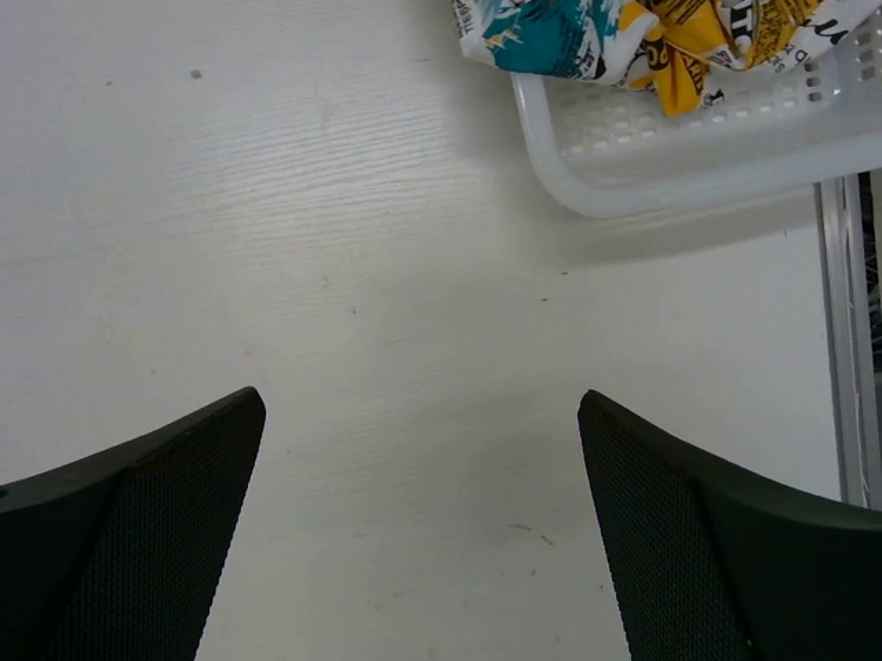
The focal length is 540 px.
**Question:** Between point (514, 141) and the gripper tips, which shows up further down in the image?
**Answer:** The gripper tips

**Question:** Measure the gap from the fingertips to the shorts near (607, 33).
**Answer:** 0.231 metres

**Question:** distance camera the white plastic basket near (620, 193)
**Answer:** 0.256 metres

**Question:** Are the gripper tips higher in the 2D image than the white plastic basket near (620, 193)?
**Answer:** No

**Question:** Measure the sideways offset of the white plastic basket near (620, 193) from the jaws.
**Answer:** Right 0.091 metres

